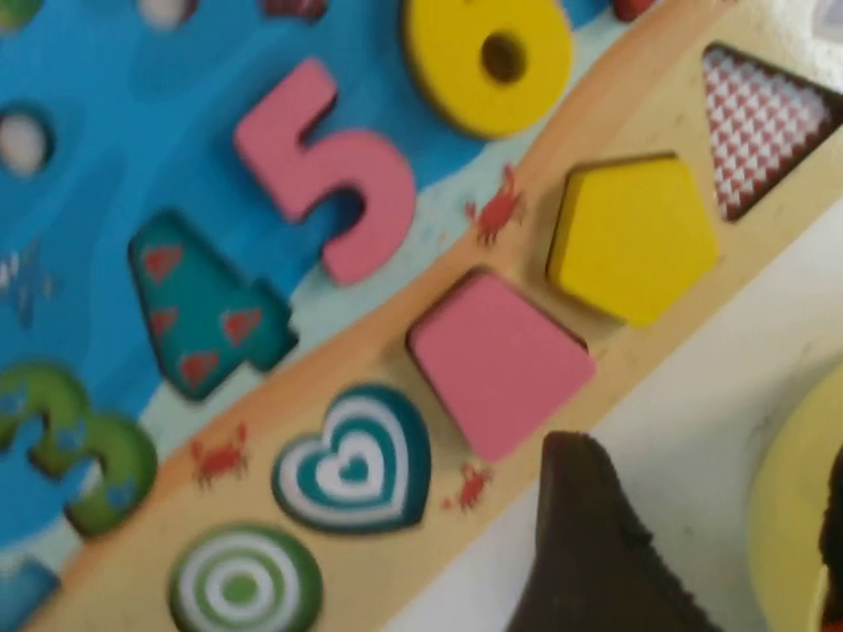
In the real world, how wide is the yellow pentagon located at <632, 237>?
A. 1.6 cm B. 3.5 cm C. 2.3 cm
B
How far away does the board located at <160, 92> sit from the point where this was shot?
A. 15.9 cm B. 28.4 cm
A
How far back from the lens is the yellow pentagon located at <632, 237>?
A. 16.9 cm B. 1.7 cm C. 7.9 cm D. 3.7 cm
A
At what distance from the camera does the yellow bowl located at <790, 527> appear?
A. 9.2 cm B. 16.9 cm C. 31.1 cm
B
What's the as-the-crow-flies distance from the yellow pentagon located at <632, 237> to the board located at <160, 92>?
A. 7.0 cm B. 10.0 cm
B
